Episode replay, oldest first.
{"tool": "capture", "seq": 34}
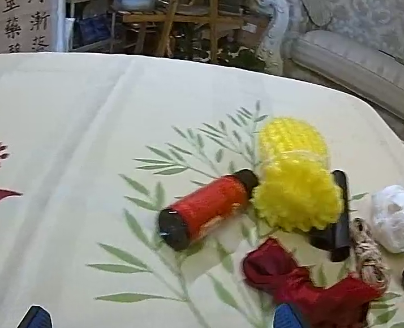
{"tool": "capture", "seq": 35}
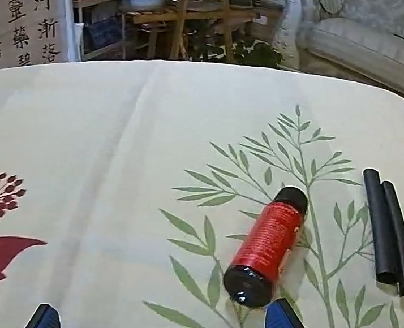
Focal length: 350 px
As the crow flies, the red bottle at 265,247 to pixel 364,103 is 276 mm.
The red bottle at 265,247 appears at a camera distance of 147 mm.
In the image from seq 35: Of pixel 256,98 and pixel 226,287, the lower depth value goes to pixel 226,287.
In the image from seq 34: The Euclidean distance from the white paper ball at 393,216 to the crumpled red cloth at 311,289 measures 89 mm.
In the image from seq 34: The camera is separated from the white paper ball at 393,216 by 193 mm.
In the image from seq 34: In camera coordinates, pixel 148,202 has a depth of 203 mm.
